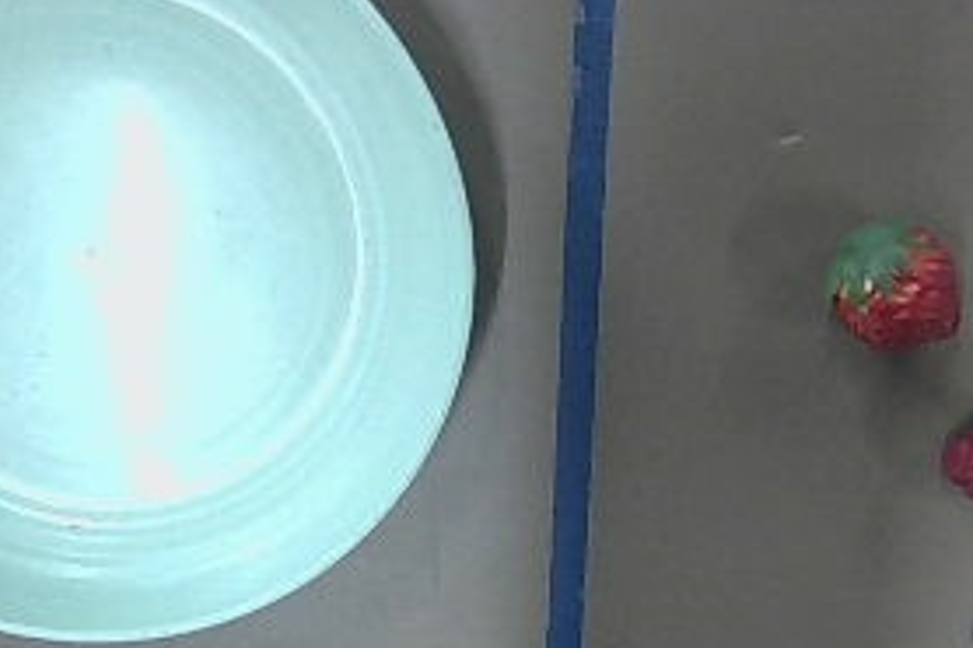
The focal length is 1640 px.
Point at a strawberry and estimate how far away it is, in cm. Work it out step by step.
Position in the image: (894, 278)
Endpoints: (831, 285), (957, 285)
Apparent size = 957 − 831 = 126 px
Actual size ≈ 3.0 cm
Depth = focal length × actual size ÷ apparent size = 1640 × 3.0 ÷ 126 = 39.0 cm
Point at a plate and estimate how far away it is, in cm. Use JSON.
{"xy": [68, 267], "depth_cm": 42.1}
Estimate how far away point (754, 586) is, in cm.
45.4
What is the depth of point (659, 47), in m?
0.409
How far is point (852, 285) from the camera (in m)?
0.406
